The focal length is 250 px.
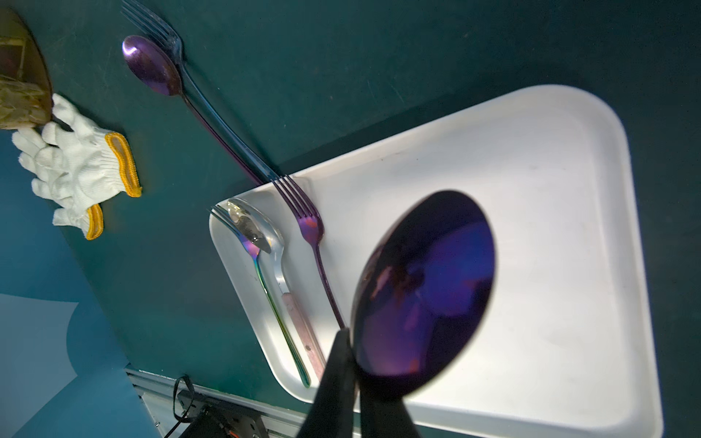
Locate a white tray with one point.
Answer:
[550,190]

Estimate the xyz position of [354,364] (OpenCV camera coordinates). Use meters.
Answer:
(0.002, 0.044, 0.076)

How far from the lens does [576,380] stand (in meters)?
0.16

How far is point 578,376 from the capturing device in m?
0.16

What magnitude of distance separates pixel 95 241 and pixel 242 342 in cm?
32.0

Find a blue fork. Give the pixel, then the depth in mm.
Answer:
(167, 34), 216 mm

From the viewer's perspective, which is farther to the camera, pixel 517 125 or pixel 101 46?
pixel 101 46

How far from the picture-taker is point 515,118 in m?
0.13

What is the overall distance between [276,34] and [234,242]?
0.18 metres

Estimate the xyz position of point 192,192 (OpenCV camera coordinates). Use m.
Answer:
(-0.169, -0.021, 0.266)

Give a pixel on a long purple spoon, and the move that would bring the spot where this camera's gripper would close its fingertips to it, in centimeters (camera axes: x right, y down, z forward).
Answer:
(152,64), offset (-17.4, -17.4, 12.1)

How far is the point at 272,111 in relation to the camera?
19.8cm

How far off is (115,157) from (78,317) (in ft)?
1.26

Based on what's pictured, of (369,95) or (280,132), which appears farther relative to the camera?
(280,132)

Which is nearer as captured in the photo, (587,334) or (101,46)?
(587,334)

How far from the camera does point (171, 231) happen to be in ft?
1.00

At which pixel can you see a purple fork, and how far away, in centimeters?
[309,228], 20.7 centimeters

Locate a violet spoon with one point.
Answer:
(425, 295)

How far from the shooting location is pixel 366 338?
7.6 centimetres

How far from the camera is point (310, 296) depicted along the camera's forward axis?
0.767 feet

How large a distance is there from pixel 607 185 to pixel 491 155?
5.6 centimetres

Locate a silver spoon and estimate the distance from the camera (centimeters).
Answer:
(252,228), 21.4 centimeters

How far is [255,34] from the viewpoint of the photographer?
185 millimetres
